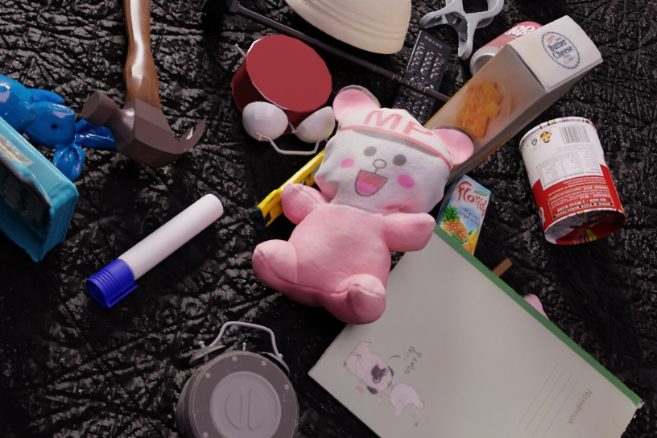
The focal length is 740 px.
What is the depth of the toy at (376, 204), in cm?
65.6
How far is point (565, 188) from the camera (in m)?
0.778
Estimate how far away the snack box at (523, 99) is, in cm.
72.6
